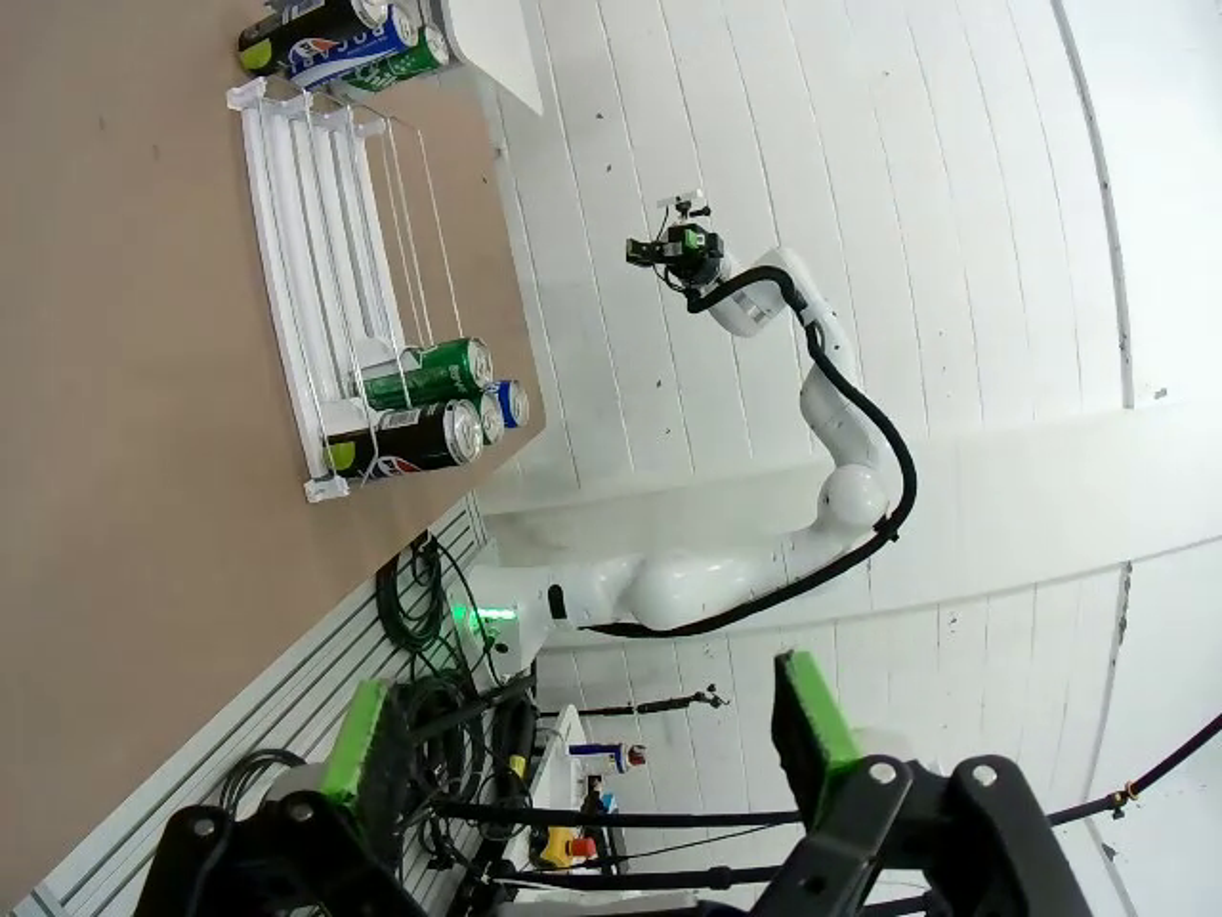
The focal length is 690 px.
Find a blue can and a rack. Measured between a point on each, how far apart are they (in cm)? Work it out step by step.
Blue can: at (510, 396), depth ≈ 69.7 cm
Rack: at (325, 157), depth ≈ 62.0 cm
Gap across the image ≈ 31.0 cm
Depth gap = 69.7 - 62.0 = 7.7 cm
Total distance = sqrt(gap across the image^2 + depth gap^2) = sqrt(31.0^2 + 7.7^2) = 31.9 cm
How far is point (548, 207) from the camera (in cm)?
202.4
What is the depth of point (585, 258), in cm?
206.1
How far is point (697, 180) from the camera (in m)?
1.921
